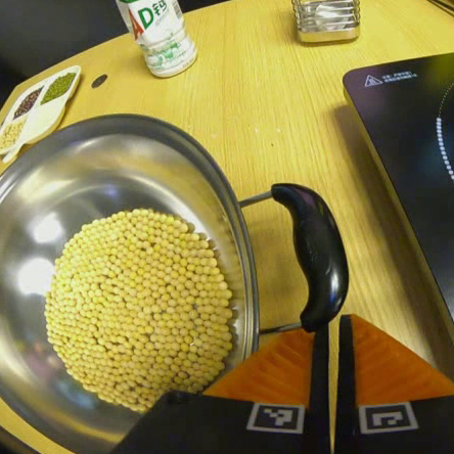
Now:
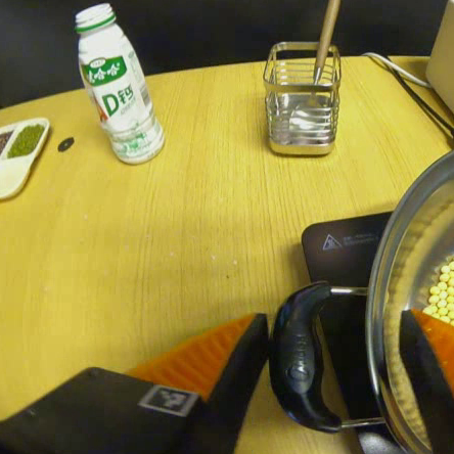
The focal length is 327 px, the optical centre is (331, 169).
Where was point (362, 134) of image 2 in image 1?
[385, 25]
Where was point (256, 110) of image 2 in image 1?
[281, 19]
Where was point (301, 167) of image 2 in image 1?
[331, 51]
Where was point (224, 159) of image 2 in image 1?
[257, 57]
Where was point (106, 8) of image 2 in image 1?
out of view
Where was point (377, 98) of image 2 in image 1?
[393, 1]
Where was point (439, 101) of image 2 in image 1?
[451, 0]
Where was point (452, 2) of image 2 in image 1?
out of view
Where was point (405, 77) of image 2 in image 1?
out of view
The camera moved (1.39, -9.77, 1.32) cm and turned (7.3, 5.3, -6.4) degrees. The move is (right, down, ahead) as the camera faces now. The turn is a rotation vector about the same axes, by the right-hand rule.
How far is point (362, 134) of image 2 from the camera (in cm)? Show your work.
In image 1: (385, 25)
Lens distortion: too large to triangulate
Estimated depth: about 38.0 cm
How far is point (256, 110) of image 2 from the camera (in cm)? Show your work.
In image 1: (281, 19)
Lens distortion: too large to triangulate
Estimated depth: about 40.5 cm
